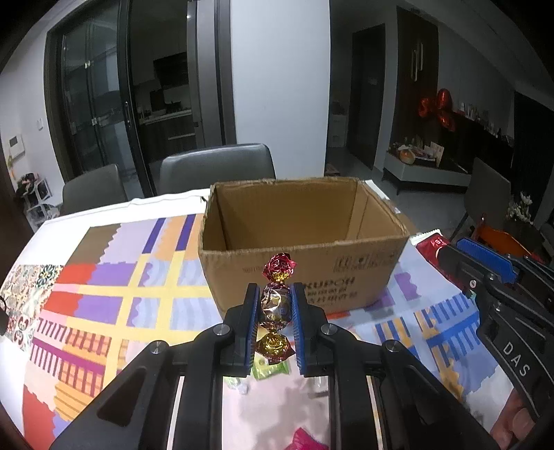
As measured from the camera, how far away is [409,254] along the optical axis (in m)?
0.390

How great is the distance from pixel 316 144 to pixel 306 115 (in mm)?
217

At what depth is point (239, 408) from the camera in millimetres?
195

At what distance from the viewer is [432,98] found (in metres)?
1.604

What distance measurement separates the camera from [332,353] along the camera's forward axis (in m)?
0.068

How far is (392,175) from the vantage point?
2.178 meters

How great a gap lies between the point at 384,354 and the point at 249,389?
22.8cm

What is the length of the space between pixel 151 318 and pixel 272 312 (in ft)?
0.941

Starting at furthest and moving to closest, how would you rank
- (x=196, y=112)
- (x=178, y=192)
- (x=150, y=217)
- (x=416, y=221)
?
(x=416, y=221) > (x=196, y=112) > (x=178, y=192) > (x=150, y=217)

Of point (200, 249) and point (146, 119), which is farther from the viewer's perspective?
point (146, 119)

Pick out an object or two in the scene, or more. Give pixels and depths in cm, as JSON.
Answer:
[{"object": "worktop", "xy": [104, 263], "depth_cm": 38.1}, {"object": "cardboard box", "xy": [305, 249], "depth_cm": 19.7}]

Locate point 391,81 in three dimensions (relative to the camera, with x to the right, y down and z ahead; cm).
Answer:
(134.2, -176.3, 167.9)

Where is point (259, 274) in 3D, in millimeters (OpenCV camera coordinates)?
(-15, 40, 213)

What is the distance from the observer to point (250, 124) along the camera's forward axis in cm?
118.5

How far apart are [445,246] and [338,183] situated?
0.733ft

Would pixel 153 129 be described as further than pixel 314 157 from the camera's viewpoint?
Yes

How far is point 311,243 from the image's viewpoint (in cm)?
39.1

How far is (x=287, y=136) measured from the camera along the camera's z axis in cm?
126.4
